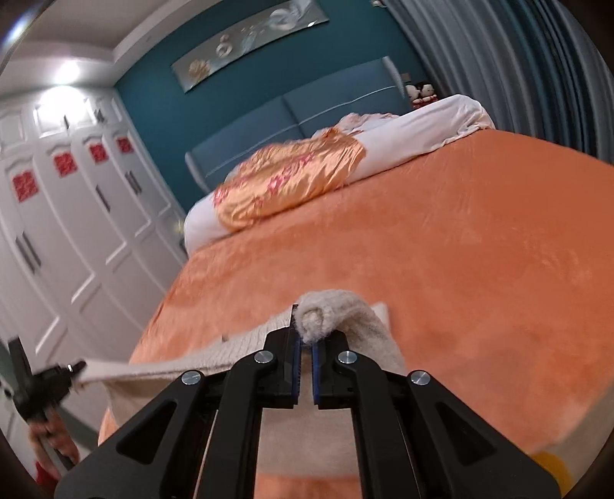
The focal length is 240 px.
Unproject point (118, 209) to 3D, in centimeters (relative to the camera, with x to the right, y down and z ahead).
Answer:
(-142.3, -30.5, 134.8)

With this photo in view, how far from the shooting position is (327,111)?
1.600 meters

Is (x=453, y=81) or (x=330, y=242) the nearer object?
(x=330, y=242)

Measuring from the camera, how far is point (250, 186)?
1.043 metres

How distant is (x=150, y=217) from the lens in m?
1.691

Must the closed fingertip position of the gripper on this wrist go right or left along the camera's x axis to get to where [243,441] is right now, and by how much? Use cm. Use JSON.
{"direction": "left", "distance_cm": 1.7}

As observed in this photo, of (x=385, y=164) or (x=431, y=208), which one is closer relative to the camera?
(x=431, y=208)

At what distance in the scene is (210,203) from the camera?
1.109 meters

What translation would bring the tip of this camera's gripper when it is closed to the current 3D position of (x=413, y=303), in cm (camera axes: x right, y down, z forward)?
(16.5, 4.7, 20.8)

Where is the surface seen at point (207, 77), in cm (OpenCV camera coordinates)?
(-88.0, -151.9, 153.9)

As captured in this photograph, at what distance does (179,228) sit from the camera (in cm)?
203.8

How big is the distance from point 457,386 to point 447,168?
69.9 centimetres

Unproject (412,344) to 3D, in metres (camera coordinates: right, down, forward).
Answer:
(0.144, 0.129, 0.280)

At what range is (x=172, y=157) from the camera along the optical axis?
1.863m

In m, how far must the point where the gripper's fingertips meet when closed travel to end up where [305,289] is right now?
0.380

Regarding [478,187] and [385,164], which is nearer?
[478,187]

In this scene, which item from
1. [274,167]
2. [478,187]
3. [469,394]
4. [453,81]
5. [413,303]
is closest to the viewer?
[469,394]

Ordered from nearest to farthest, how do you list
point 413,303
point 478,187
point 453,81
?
point 413,303
point 478,187
point 453,81

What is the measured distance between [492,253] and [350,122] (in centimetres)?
132.9

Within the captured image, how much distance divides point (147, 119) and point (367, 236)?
7.792 ft

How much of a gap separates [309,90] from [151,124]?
153.1 cm

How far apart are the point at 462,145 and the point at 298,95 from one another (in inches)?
53.10

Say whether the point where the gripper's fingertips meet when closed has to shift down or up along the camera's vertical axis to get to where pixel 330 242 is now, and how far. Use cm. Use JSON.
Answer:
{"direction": "up", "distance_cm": 5.6}

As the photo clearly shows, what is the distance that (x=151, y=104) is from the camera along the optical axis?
158.6 cm

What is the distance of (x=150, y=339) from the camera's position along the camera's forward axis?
64.1cm

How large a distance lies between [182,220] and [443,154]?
2.243 m

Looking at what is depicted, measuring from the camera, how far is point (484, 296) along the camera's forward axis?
0.267 m
